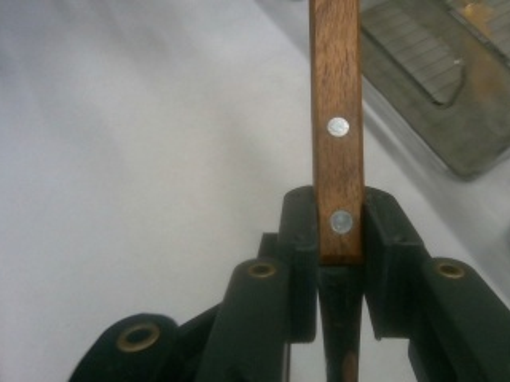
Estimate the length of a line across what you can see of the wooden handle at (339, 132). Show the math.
Actual span ≈ 1.1 cm
Endpoints: (312, 133), (360, 132)
Apparent span = sqrt((360 - 312)^2 + (133 - 132)^2) = 48 px
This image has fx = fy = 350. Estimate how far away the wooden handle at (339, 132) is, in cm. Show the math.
Distance from the camera = focal length * actual span / apparent span = 350 * 1.1 / 48 = 8.0 cm
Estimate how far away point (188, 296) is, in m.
0.17
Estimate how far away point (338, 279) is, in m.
0.08
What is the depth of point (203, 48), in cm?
23.9
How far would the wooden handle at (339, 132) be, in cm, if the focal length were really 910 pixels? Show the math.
Distance from the camera = focal length * actual span / apparent span = 910 * 1.1 / 48 = 20.9 cm
